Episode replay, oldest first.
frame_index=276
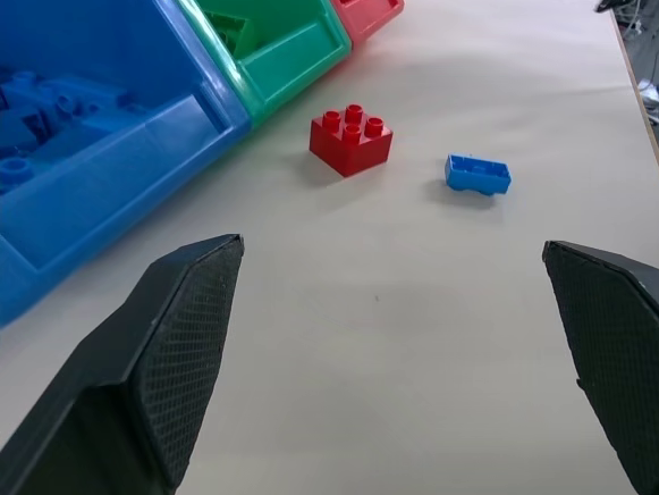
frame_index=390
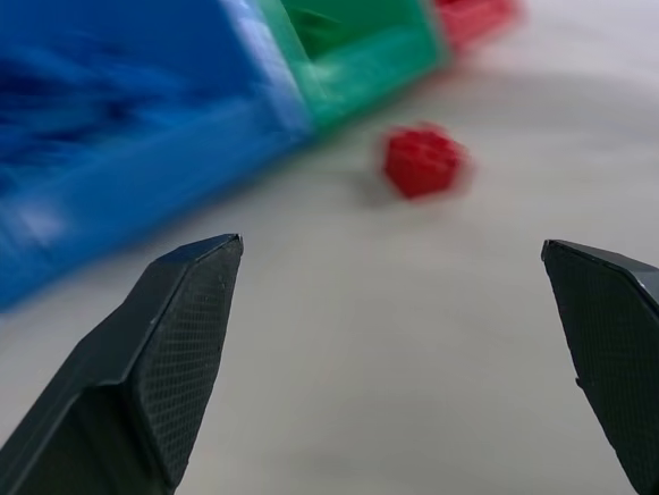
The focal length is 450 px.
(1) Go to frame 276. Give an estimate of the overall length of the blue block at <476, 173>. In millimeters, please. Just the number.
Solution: 33
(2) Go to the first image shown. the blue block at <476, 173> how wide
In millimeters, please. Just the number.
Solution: 16
